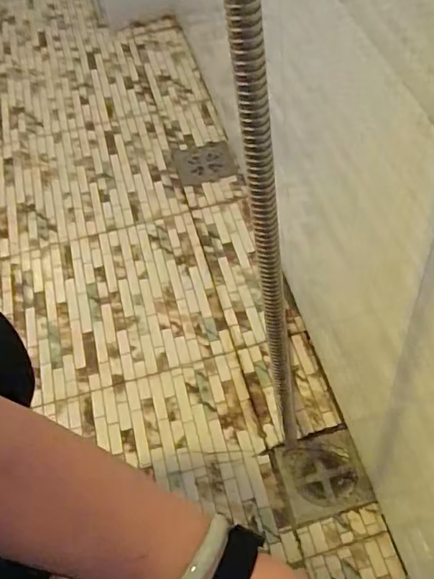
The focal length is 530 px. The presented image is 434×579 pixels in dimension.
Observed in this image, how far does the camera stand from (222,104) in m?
1.109

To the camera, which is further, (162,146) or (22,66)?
(22,66)

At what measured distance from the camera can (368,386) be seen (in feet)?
2.154

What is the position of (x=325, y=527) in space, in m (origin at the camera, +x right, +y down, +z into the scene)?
(0.123, 0.271, 0.553)

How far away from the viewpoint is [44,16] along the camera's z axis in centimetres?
136.8

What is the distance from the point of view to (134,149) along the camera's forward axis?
1050 mm

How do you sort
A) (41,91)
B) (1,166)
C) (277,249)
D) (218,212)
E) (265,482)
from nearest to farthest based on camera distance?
(265,482)
(277,249)
(218,212)
(1,166)
(41,91)

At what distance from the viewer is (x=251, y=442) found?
63.8 centimetres

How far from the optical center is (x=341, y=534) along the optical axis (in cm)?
54.4

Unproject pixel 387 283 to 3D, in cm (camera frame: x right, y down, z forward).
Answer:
(24.5, -0.8, 74.0)

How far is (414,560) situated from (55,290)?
0.633 meters

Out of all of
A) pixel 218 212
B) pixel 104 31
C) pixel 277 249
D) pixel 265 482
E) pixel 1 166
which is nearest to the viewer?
pixel 265 482

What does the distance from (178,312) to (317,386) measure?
233mm

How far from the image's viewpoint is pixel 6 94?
1.167 metres

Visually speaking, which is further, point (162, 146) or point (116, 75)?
point (116, 75)

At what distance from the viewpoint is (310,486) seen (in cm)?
59.1

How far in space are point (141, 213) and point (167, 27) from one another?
524 millimetres

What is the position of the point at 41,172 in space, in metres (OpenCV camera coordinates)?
(-0.298, -0.191, 1.019)

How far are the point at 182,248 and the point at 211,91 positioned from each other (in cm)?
46.0

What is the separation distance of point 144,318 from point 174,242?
0.527 ft

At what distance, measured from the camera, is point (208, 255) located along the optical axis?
2.819ft

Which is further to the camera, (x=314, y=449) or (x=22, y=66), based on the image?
(x=22, y=66)

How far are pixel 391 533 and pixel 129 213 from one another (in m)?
0.652
